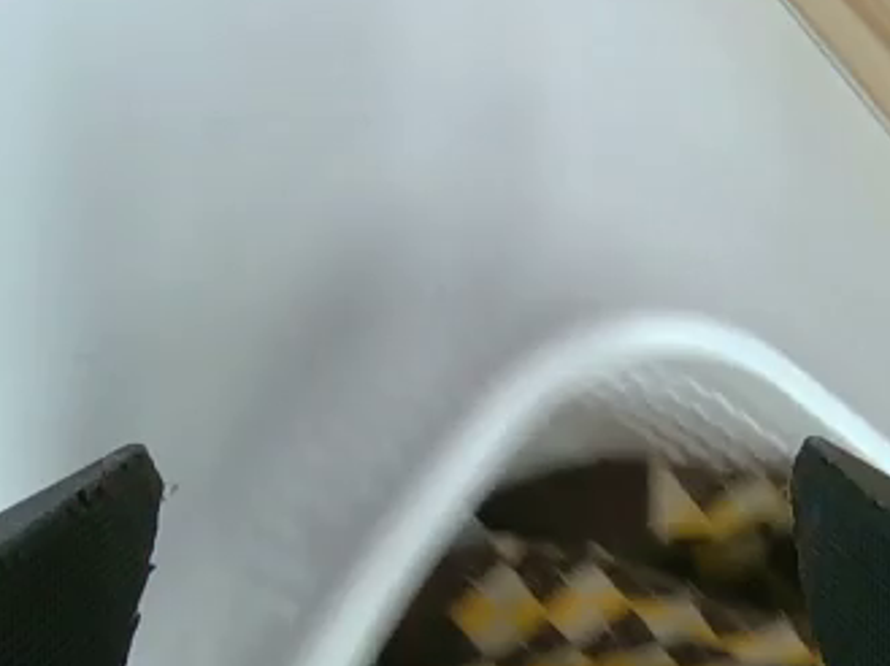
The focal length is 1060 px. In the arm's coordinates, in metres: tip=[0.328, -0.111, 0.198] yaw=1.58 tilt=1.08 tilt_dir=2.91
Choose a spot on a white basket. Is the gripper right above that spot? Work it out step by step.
White basket: at (285, 578)
Going straight down, the gripper lands at: (225, 479)
Gap right in the image ≈ 0.019 m
Gap up in the image ≈ -0.030 m
Image right, in the arm's axes = (cos(yaw), sin(yaw)) = (cos(1.58), sin(1.58)) = (-0.009, 1.000)
Image up, in the arm's axes = (-sin(yaw), cos(yaw)) = (-1.000, -0.009)
Move = gap right × image right + gap up × image up = 0.019 × (-0.009, 1.000) + (-0.030) × (-1.000, -0.009) = (0.030, 0.019) m
Goal = tip + move = (0.328, -0.111) + (0.030, 0.019) = (0.358, -0.092) m
Length of the move = √(0.030² + 0.019²) = 0.036 m
Lined up (within 0.02 m)? 0.036 ≥ 0.02, so no
